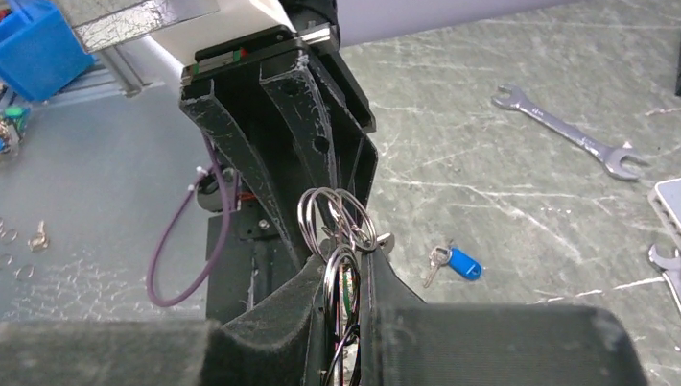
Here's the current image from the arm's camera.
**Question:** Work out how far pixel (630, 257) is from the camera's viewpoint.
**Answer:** 43.3 cm

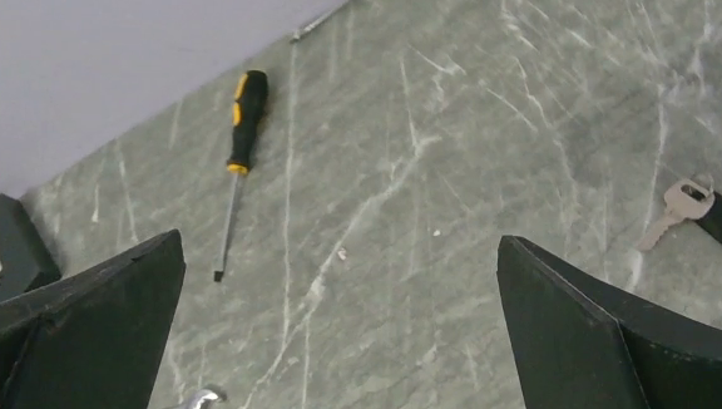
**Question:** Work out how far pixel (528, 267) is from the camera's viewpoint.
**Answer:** 12.0 cm

